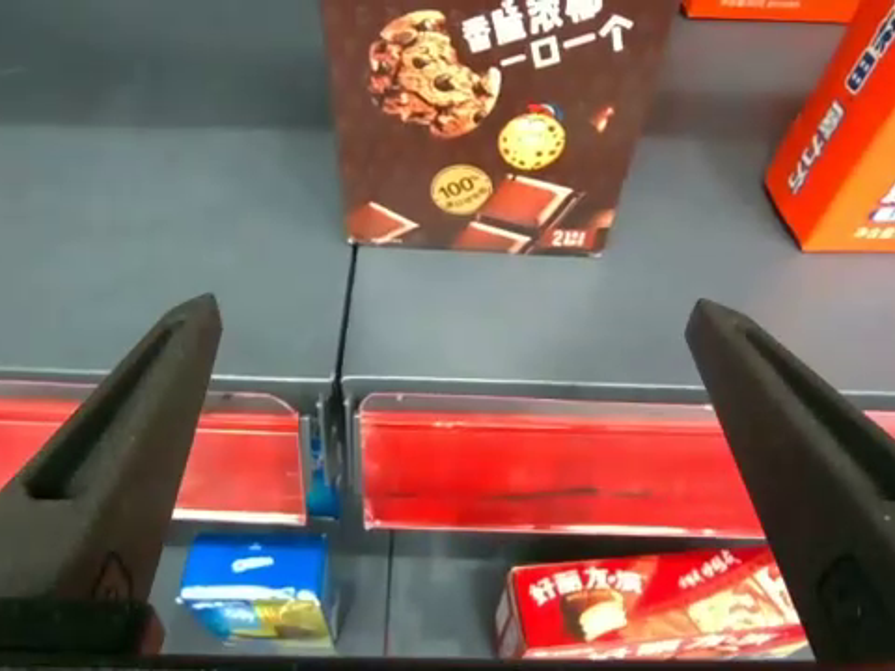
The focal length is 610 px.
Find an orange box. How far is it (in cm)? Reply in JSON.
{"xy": [892, 168], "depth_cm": 19.9}
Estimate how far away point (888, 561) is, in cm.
7.1
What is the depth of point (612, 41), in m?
0.165
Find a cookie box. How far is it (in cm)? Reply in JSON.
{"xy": [495, 90], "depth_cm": 17.7}
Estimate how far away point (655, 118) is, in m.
0.278
